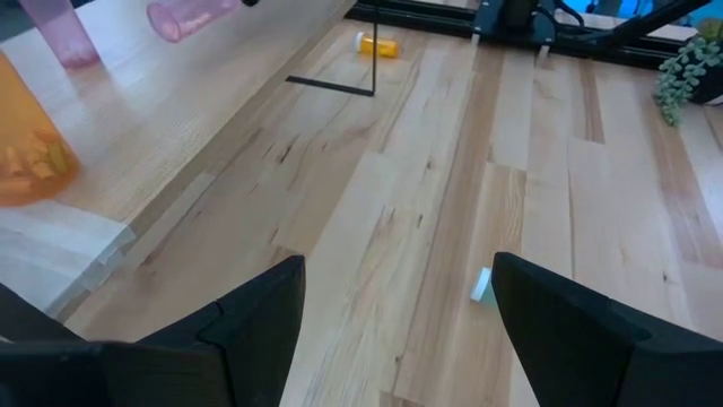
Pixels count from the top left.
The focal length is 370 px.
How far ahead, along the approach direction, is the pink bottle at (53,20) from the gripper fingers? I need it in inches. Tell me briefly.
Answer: 5.6 inches forward.
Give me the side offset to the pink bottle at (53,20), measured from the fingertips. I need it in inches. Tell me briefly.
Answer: It's 7.7 inches left.
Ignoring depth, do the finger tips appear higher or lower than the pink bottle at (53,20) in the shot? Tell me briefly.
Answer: In the shot, the finger tips appear lower than the pink bottle at (53,20).
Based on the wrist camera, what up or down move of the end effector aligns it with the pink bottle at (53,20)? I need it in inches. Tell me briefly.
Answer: Offset is 3.4 inches up.
